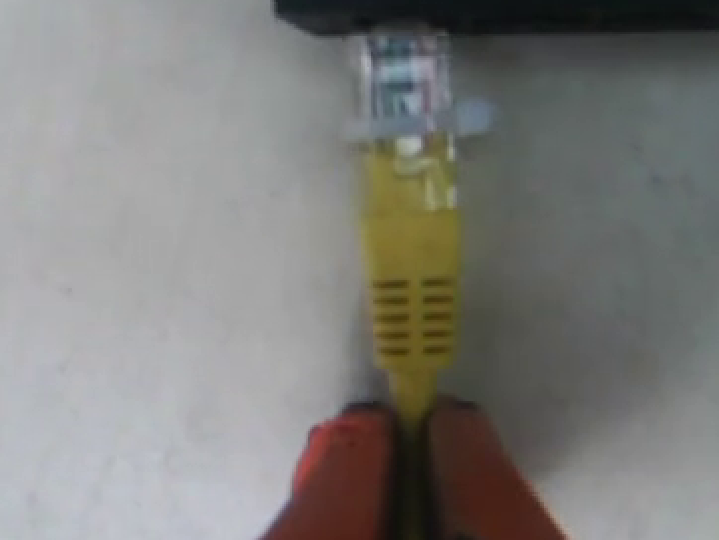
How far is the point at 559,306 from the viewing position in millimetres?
120

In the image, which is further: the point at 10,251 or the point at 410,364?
the point at 10,251

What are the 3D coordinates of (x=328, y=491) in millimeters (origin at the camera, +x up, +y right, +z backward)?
(-21, -3, -94)

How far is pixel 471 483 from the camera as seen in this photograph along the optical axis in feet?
0.311

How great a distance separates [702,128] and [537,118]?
0.77 inches

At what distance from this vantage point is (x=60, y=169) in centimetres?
12.6

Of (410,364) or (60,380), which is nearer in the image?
(410,364)

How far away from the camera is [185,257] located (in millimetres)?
126

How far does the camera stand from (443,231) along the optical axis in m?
0.104

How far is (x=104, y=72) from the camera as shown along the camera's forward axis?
12.4 cm

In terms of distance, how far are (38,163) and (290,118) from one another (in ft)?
0.108

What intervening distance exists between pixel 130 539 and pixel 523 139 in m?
0.072

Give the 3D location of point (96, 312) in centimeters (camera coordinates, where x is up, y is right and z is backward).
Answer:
(-0.5, -3.4, -12.8)

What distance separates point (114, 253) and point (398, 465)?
48 mm

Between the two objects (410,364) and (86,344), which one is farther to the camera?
(86,344)

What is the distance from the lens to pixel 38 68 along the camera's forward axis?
0.125 meters

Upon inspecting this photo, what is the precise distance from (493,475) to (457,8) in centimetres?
4.6

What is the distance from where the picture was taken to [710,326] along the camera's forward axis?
11.8cm

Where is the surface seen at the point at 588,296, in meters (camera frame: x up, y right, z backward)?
(-0.003, 0.028, -0.120)

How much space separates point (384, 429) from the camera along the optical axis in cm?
10.7
